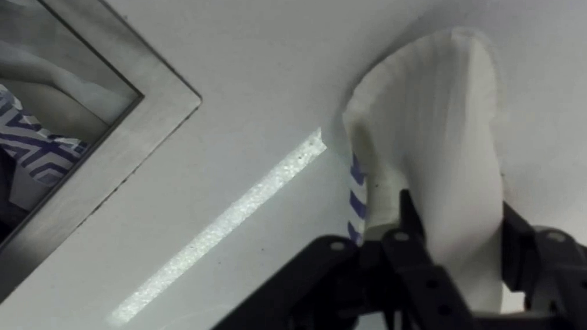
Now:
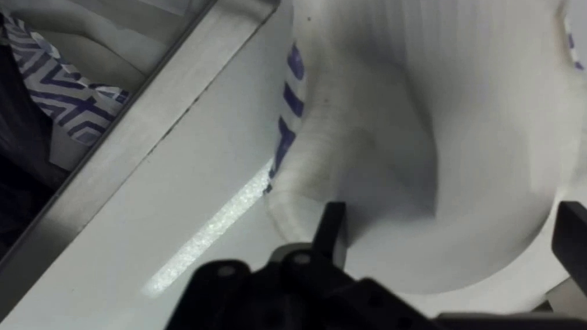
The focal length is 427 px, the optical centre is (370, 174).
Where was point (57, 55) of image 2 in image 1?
[20, 107]
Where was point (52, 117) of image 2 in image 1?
[15, 158]
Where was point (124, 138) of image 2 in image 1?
[56, 211]
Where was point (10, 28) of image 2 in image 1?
out of view
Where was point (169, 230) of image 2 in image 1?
[98, 295]
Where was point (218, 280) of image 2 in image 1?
on the gripper
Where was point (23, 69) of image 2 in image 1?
out of view
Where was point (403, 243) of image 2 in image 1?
hidden
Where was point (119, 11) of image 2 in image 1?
[85, 66]
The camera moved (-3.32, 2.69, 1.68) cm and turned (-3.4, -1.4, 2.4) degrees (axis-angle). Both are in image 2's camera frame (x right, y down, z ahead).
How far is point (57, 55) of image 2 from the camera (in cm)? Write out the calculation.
In image 1: (20, 107)
Lens distortion: small
Without the rotation = (20, 107) rotated by (3.4, 1.4, -2.4) degrees = (31, 97)
Parallax in y = 97 - 55 = 42 px
Pixels from centre = 97 - 174 = -77 px
Depth = (focal length · move down - pixels from centre · move ahead) / parallax = (427 · 2.69 - (-77) · 1.68) / 42 = (1148.63 - (-129.36)) / 42 = 1277.99 / 42 = 30.4 cm
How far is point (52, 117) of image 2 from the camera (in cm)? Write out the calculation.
In image 1: (15, 158)
Lens distortion: small
Without the rotation = (15, 158) rotated by (3.4, 1.4, -2.4) degrees = (30, 148)
Parallax in y = 148 - 117 = 31 px
Pixels from centre = 148 - 174 = -26 px
Depth = (focal length · move down - pixels from centre · move ahead) / parallax = (427 · 2.69 - (-26) · 1.68) / 31 = (1148.63 - (-43.68)) / 31 = 1192.31 / 31 = 38.5 cm
